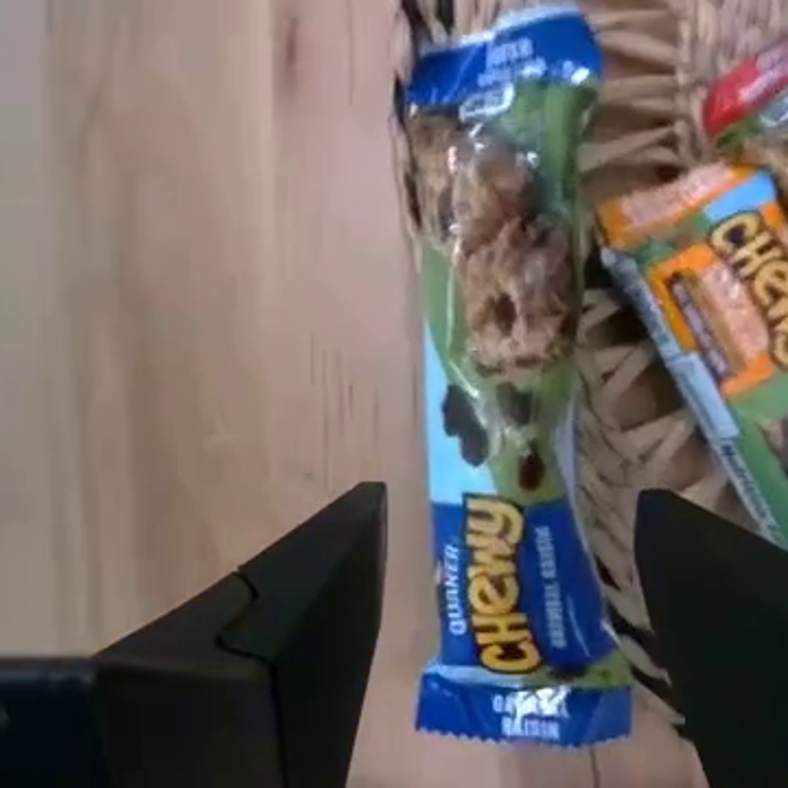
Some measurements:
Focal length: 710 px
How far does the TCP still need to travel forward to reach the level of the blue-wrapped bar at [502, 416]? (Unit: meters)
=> about 0.03 meters
